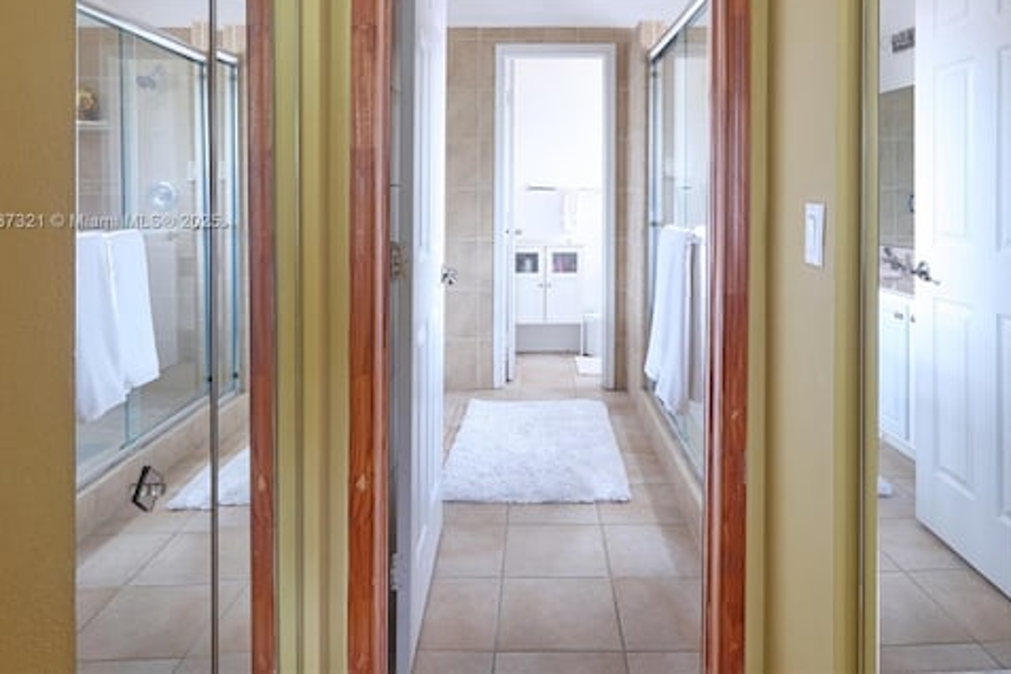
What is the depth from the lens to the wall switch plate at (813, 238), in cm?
149.0
